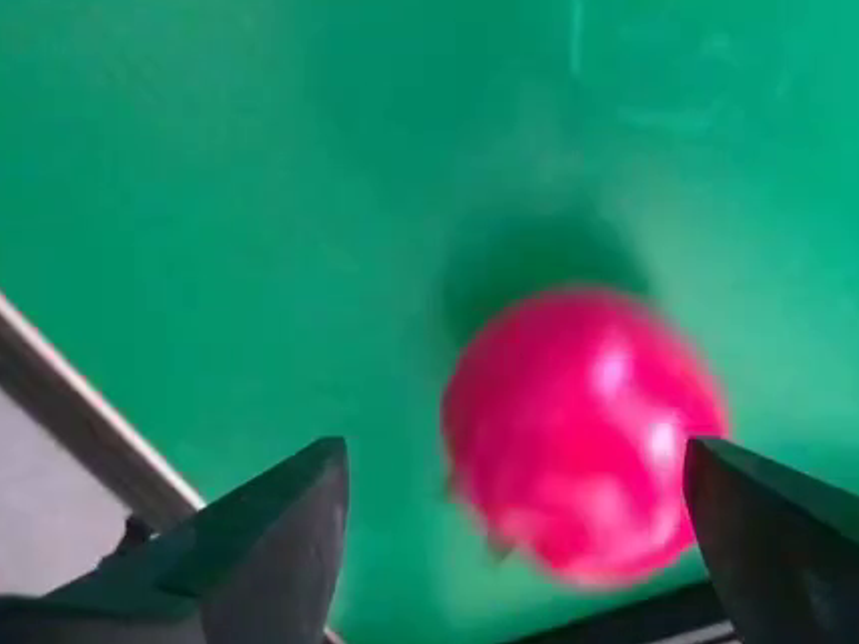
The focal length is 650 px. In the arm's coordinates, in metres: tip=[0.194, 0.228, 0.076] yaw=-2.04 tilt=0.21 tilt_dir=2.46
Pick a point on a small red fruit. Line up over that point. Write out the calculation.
Small red fruit: at (577, 462)
Going straight down, the gripper lands at: (526, 306)
Gap right in the image ≈ 0.011 m
Gap up in the image ≈ -0.025 m
Image right, in the arm's axes = (cos(yaw), sin(yaw)) = (cos(-2.04), sin(-2.04)) = (-0.452, -0.892)
Image up, in the arm's axes = (-sin(yaw), cos(yaw)) = (0.892, -0.452)
Move = gap right × image right + gap up × image up = 0.011 × (-0.452, -0.892) + (-0.025) × (0.892, -0.452) = (-0.027, 0.001) m
Target = tip + move = (0.194, 0.228) + (-0.027, 0.001) = (0.167, 0.229) m
Distance to move = √((-0.027)² + 0.001²) = 0.027 m
Lined up already (within 0.02 m)? 0.027 ≥ 0.02, so no
